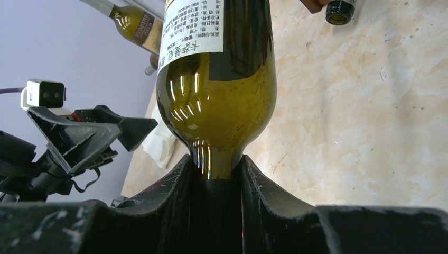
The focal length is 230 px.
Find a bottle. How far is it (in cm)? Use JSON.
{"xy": [339, 13], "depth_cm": 24.6}
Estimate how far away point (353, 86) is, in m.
0.244
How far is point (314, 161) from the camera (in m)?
0.248
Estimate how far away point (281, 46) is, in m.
0.361
